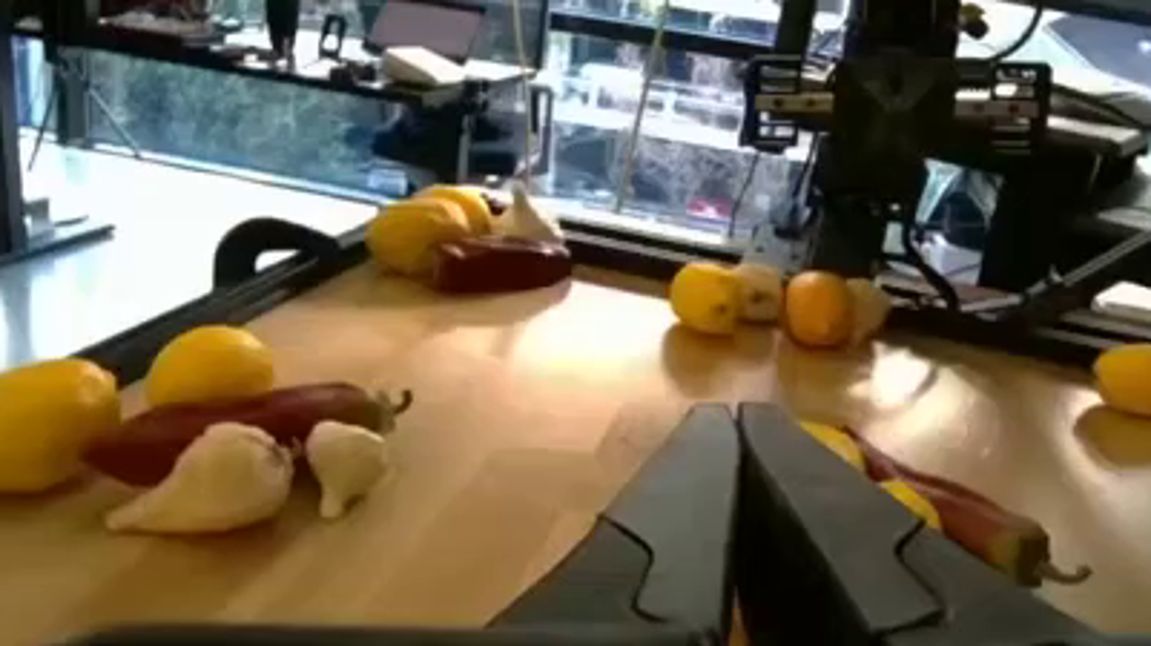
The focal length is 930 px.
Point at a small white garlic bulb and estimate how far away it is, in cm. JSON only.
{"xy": [343, 449], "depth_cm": 40.5}
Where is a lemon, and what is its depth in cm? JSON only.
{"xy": [216, 363], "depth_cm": 43.8}
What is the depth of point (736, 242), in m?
0.837
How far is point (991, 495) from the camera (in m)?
0.506
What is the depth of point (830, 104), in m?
0.574
